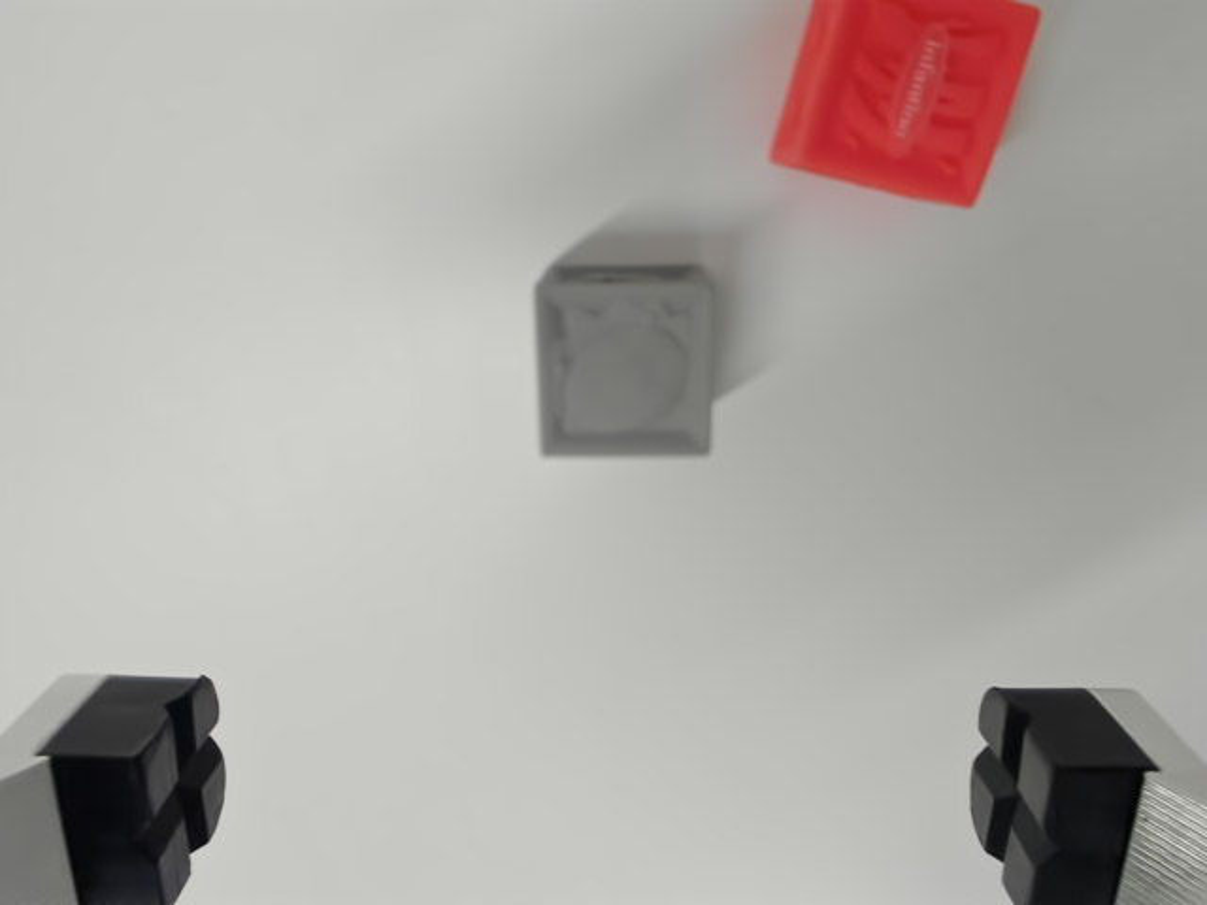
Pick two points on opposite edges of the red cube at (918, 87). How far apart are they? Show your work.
True size ≈ 6.5 cm
Endpoints: (801, 55), (1008, 113)
Apparent size = sqrt((1008 - 801)^2 + (113 - 55)^2) = 215 px
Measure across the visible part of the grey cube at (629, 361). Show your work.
True size ≈ 5.2 cm
Endpoints: (540, 361), (711, 361)
Apparent size = 711 - 540 = 171 px
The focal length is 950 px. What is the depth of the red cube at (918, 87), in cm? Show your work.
Depth = focal length * true size / apparent size = 950 * 6.5 / 215 = 28.7 cm
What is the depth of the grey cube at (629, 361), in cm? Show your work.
Depth = focal length * true size / apparent size = 950 * 5.2 / 171 = 28.9 cm
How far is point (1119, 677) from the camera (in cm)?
38.1
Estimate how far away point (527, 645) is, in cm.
37.9
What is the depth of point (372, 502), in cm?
36.1
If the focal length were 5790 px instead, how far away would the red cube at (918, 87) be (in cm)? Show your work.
Depth = focal length * true size / apparent size = 5790 * 6.5 / 215 = 175.0 cm
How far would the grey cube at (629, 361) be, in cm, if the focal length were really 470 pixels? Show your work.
Depth = focal length * true size / apparent size = 470 * 5.2 / 171 = 14.3 cm
